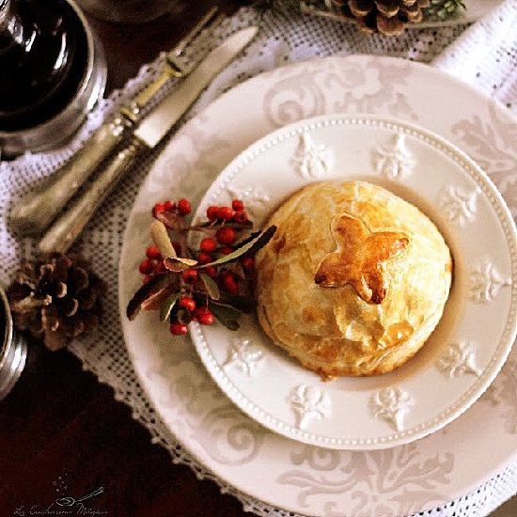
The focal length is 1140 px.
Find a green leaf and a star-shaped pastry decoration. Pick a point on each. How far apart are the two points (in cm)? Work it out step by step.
Green leaf: pixel (245, 247), depth: about 67.1 cm
Star-shaped pastry decoration: pixel (360, 258), depth: about 65.7 cm
Offset across the image: about 6.7 cm
Depth offset = 67.1 - 65.7 = 1.4 cm
Straight-line distance = sqrt(offset across the image^2 + depth offset^2) = sqrt(6.7^2 + 1.4^2) = 6.8 cm
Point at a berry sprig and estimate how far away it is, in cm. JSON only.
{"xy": [200, 266], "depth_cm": 68.9}
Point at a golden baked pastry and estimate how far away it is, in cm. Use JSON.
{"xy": [352, 279], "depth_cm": 65.6}
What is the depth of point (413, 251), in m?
0.680
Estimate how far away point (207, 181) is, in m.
0.741
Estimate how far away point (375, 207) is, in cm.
68.6
